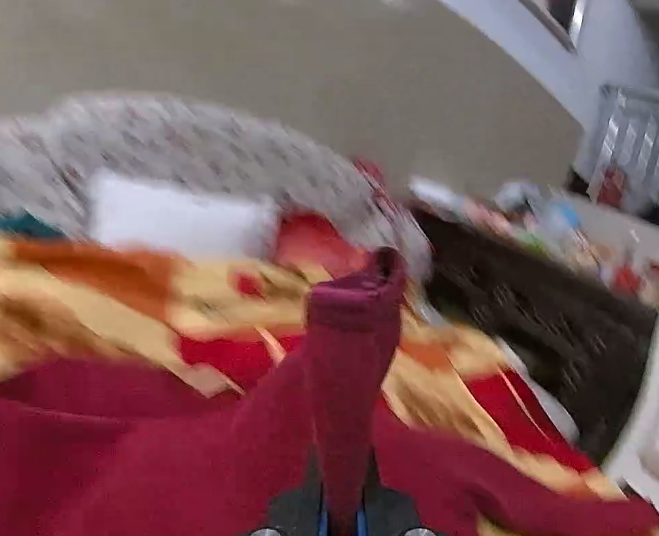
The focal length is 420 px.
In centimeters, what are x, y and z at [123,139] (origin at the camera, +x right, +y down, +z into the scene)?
(-44.7, -30.0, 81.7)

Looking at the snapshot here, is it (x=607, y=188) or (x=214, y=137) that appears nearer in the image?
(x=214, y=137)

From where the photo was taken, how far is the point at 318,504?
0.271ft

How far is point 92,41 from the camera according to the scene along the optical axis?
90.8 centimetres

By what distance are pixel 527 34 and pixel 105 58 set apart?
173.0 centimetres

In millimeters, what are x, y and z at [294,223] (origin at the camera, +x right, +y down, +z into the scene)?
(-85, -109, 1021)

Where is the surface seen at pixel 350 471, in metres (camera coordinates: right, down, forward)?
(0.004, 0.041, 0.078)

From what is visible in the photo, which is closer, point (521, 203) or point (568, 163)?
point (521, 203)

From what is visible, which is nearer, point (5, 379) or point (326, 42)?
point (5, 379)

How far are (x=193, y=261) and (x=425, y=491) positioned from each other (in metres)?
0.431

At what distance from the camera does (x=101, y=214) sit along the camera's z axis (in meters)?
0.756

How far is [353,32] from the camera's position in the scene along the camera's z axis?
1274mm

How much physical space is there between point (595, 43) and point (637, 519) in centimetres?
247.3

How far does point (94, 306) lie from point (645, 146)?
8.834 ft

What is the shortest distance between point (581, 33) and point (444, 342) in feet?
6.808

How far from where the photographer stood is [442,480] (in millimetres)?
314

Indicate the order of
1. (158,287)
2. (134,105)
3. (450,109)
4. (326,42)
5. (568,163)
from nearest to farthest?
(158,287), (134,105), (326,42), (450,109), (568,163)

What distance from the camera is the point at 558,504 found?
0.363 m

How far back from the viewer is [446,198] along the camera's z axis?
4.852ft

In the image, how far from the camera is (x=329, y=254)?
3.325ft

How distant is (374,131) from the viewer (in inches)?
56.96

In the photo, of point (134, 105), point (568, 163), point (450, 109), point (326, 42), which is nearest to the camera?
point (134, 105)

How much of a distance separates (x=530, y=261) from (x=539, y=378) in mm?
347
